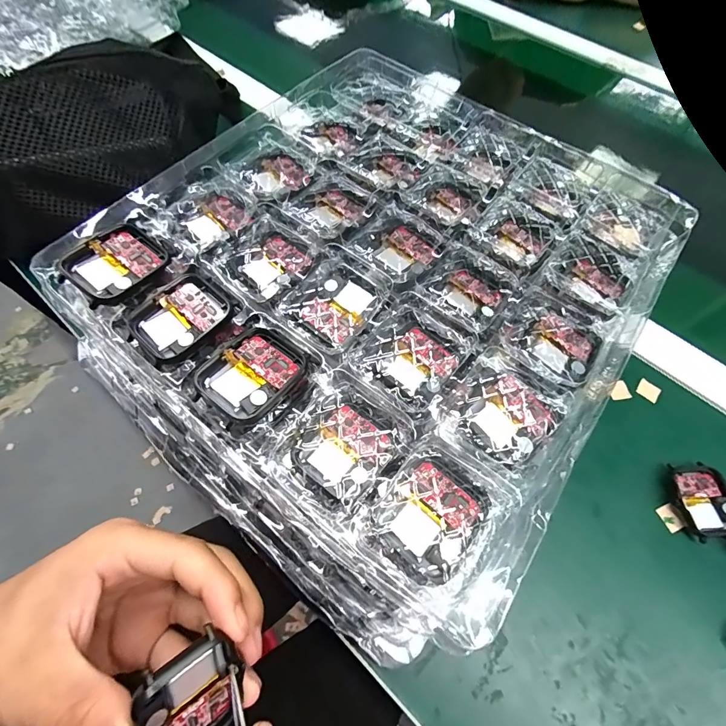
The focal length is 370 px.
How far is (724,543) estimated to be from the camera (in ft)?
0.787

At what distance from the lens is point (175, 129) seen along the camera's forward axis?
1.057 feet

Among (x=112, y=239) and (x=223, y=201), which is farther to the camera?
(x=223, y=201)

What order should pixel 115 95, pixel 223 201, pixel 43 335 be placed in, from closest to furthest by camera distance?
1. pixel 223 201
2. pixel 115 95
3. pixel 43 335

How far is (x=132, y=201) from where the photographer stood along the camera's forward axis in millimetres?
212

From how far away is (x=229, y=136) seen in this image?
0.244 meters

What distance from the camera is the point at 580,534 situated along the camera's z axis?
24.4cm

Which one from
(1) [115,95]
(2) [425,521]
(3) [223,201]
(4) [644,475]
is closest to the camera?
(2) [425,521]

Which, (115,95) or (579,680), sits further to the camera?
(115,95)

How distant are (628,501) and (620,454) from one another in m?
0.032

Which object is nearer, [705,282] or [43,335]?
[705,282]

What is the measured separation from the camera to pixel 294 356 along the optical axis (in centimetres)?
17.7

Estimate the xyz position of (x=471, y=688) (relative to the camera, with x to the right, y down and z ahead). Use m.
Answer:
(0.060, 0.179, 0.204)

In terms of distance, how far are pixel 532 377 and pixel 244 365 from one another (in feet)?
0.448

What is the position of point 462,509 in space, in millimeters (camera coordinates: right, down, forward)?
(41, 60, 154)

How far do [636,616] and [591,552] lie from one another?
1.51 inches

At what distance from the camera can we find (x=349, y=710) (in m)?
0.394

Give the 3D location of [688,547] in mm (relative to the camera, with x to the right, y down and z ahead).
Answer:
(211, 119, 241)

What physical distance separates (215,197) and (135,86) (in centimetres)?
17.3

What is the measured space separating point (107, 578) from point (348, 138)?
28.8cm

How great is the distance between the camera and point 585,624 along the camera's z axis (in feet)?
0.722

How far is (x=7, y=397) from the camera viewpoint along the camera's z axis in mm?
980

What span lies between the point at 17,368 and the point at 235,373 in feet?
4.003
